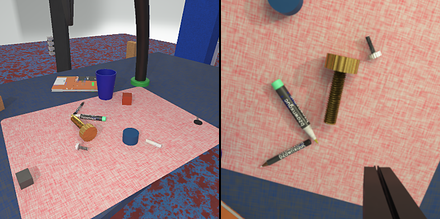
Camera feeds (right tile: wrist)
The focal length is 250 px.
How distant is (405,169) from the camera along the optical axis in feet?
1.362

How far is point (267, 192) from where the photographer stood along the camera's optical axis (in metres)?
0.437

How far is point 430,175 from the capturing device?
416 mm

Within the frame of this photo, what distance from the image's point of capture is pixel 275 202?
0.441 metres

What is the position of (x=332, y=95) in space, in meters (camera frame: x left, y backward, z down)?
(-0.003, -0.363, -0.021)

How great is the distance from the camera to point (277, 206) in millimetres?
443

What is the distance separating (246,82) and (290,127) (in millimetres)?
98

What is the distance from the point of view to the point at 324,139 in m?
0.409

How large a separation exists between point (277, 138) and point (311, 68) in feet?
0.420

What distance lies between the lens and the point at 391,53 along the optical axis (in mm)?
374

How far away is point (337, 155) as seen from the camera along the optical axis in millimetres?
414

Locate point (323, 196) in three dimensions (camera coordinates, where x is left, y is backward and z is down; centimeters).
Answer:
(1.2, -43.5, 15.4)

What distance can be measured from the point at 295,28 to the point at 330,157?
213mm

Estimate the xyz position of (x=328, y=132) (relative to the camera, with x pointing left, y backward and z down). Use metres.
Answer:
(0.003, -0.406, 0.038)

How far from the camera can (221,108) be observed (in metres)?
0.404
